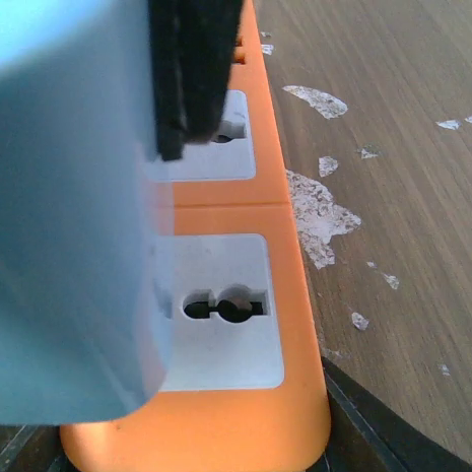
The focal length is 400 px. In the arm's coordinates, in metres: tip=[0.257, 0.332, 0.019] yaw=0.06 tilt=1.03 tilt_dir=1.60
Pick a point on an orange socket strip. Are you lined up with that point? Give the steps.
Orange socket strip: at (189, 435)
Where the gripper would land if lowered vertically: (194, 381)
Error right in the image ~ -0.002 m
Error up in the image ~ -0.014 m
Image right, in the arm's axes = (cos(yaw), sin(yaw)) = (cos(0.06), sin(0.06)) = (0.998, 0.060)
Image up, in the arm's axes = (-sin(yaw), cos(yaw)) = (-0.060, 0.998)
Move = error right * image right + error up * image up = -0.002 * (0.998, 0.060) + (-0.014) * (-0.060, 0.998) = (-0.001, -0.014) m
Target = tip + move = (0.257, 0.332) + (-0.001, -0.014) = (0.256, 0.318) m
Distance to move = sqrt((-0.001)**2 + (-0.014)**2) = 0.014 m
Lined up (within 0.02 m)? 0.014 < 0.02, so yes
